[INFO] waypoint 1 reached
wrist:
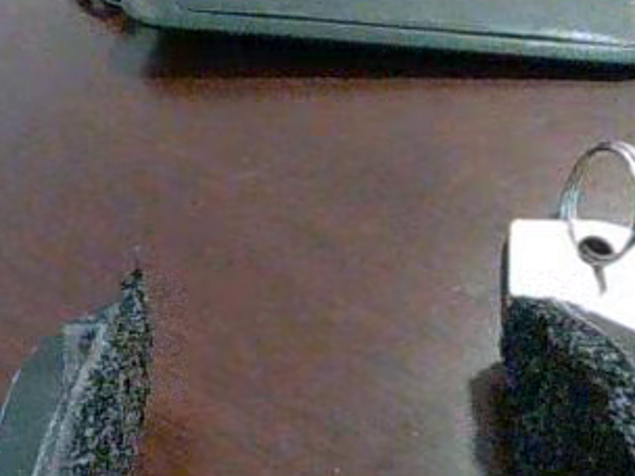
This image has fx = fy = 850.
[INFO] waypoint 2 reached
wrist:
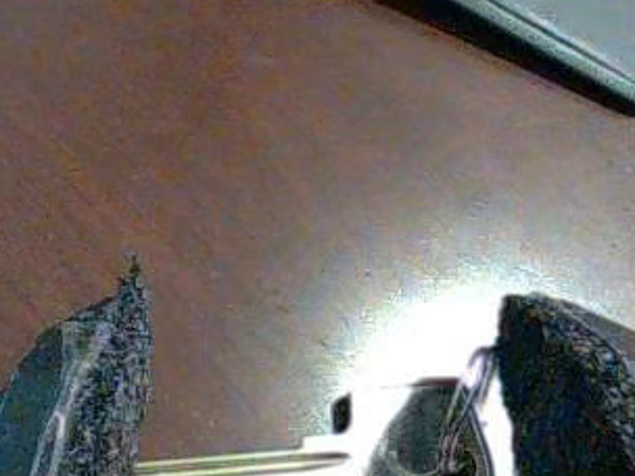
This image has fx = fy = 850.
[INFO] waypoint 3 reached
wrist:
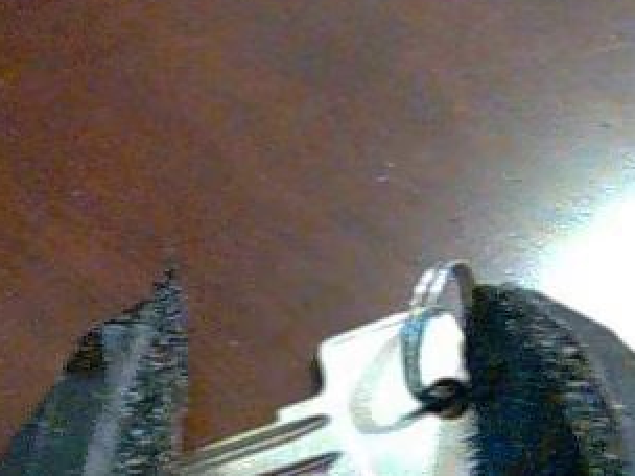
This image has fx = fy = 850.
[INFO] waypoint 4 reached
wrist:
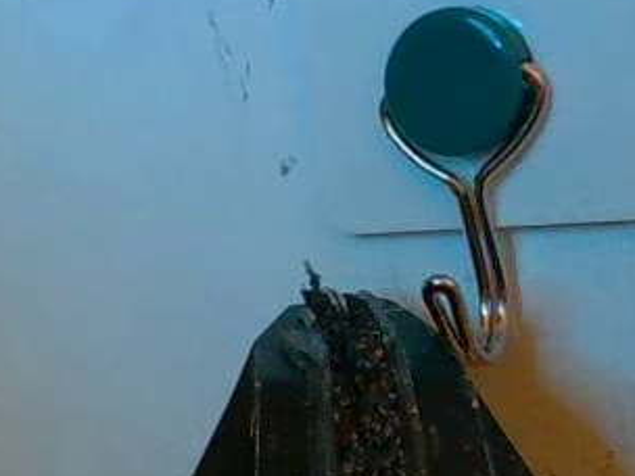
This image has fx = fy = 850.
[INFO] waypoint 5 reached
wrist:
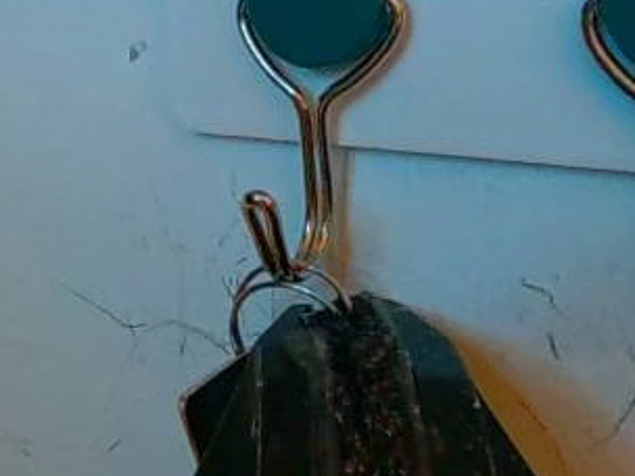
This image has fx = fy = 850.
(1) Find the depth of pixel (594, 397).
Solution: 11.2 cm.
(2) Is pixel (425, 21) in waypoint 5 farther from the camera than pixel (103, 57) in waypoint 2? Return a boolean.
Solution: False
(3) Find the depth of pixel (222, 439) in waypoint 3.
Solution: 11.0 cm.
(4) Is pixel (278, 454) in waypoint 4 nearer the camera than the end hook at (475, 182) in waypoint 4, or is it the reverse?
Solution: Pixel (278, 454) in waypoint 4.
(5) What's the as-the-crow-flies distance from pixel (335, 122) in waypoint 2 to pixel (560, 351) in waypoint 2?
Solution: 6.8 cm.
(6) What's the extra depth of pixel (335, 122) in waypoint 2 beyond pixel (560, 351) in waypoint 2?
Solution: 5.5 cm.
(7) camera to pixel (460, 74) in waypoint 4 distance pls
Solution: 10.6 cm.
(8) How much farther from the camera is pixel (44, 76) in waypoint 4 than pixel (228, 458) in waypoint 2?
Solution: 3.9 cm.
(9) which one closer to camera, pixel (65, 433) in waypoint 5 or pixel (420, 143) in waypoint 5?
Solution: Pixel (420, 143) in waypoint 5.
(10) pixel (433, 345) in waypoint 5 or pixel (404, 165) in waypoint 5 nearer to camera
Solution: Pixel (433, 345) in waypoint 5.
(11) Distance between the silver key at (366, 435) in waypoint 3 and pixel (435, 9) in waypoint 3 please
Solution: 8.2 cm.
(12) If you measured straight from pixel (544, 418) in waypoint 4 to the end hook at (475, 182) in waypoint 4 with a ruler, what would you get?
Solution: 3.2 cm.
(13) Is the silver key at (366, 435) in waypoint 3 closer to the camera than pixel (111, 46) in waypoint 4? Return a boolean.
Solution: True
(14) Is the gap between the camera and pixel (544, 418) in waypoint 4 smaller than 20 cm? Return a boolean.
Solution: True
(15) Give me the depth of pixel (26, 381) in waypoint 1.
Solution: 8.5 cm.
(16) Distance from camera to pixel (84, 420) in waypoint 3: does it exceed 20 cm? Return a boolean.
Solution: False
